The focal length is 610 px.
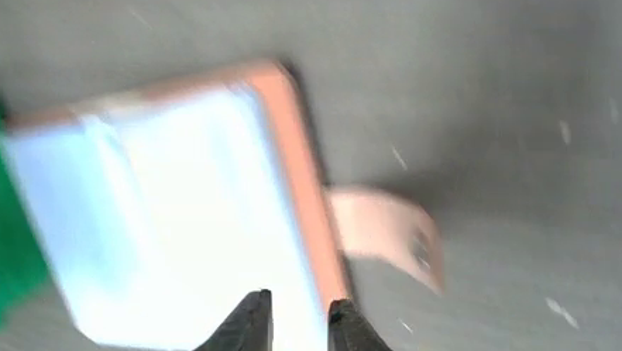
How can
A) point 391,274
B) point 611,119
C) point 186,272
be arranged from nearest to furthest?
1. point 611,119
2. point 391,274
3. point 186,272

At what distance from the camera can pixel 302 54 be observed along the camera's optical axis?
18.1 cm

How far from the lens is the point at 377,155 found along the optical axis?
0.179 meters

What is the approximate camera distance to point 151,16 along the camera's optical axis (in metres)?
0.205

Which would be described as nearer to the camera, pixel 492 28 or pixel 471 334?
pixel 492 28

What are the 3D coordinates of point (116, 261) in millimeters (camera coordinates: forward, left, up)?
(250, 81, -36)

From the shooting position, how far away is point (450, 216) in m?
0.173

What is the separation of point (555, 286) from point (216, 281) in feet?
0.392

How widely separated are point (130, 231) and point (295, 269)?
7.6 centimetres

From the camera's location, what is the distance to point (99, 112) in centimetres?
23.3

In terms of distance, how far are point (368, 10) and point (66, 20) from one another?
121 mm

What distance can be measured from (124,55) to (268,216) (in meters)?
0.077

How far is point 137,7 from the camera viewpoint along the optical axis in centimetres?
20.7

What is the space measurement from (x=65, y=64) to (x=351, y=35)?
12.2 cm

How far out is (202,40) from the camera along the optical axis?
0.198m

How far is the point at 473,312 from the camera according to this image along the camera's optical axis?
0.180 metres

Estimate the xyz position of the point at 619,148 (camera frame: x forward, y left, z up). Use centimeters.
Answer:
(14.5, -7.3, 0.6)

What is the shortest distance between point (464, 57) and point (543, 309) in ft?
0.239

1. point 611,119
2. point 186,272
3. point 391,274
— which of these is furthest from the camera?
point 186,272

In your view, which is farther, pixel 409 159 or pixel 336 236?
pixel 336 236

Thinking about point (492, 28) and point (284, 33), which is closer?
point (492, 28)

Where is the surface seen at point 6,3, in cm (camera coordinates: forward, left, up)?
(24.0, 11.7, 6.6)

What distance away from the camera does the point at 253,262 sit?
212 mm
